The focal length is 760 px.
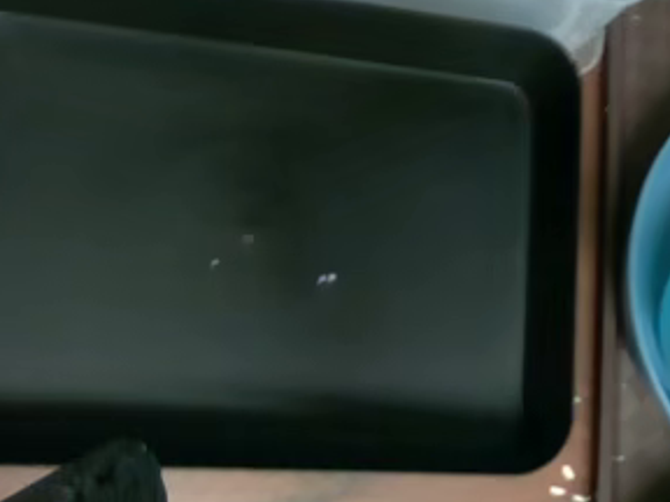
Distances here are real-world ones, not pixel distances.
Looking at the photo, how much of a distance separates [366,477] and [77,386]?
0.119 metres

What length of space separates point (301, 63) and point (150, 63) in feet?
0.208

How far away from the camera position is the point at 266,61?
34.4cm

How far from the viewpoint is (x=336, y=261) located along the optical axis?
33.3 cm

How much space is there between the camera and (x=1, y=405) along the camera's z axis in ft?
1.049

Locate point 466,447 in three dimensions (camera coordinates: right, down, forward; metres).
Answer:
(0.057, 0.084, 0.325)

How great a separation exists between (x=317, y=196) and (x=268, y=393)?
0.085 m

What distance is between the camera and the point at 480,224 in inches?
13.35

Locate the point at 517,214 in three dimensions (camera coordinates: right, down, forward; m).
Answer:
(0.084, -0.016, 0.340)

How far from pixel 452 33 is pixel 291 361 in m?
0.156

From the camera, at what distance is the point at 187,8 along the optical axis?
1.069 feet

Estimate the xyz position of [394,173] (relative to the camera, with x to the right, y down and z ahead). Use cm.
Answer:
(2.8, -3.5, 34.0)

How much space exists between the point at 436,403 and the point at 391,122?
0.126 metres

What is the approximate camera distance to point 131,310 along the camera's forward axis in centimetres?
32.7

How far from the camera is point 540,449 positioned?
1.003 feet

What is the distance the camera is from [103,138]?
33.5 centimetres

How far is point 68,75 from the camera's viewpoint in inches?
13.30

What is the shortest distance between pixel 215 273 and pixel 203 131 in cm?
6.1

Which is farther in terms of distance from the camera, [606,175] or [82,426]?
[606,175]
